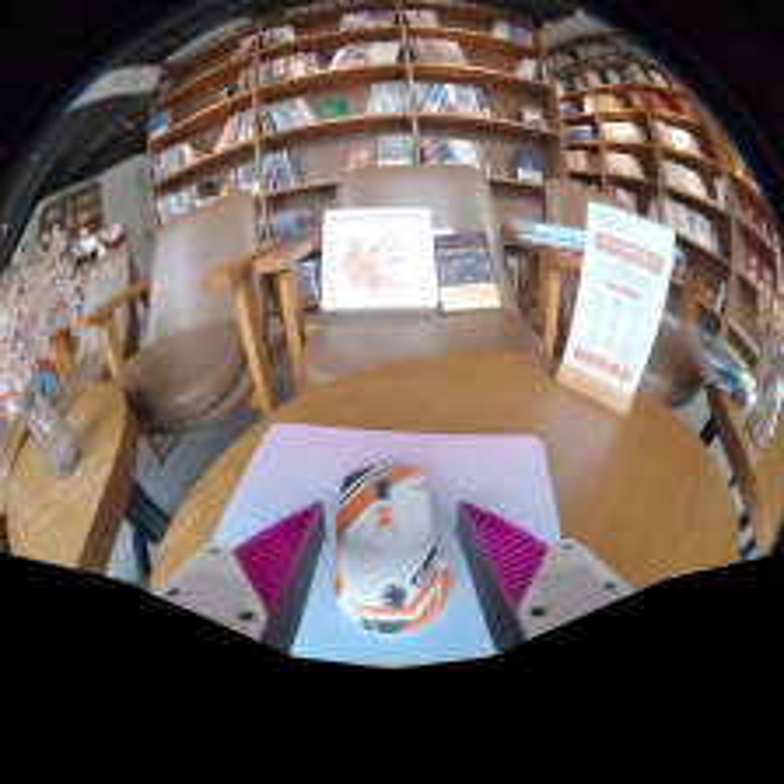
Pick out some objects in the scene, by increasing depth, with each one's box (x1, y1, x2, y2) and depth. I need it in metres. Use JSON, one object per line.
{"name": "white orange computer mouse", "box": [332, 466, 452, 634], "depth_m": 0.143}
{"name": "small wooden table", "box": [150, 354, 738, 592], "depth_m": 0.199}
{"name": "white sign", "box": [564, 203, 676, 396], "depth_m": 0.210}
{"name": "brown leather chair", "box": [294, 164, 546, 385], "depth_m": 0.615}
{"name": "brown leather chair", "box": [84, 192, 273, 434], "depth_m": 0.638}
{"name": "book", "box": [434, 231, 500, 312], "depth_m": 0.721}
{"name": "white framed picture", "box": [322, 206, 438, 312], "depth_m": 0.736}
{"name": "book", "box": [514, 150, 542, 182], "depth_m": 1.278}
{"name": "book", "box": [343, 147, 368, 172], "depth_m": 1.399}

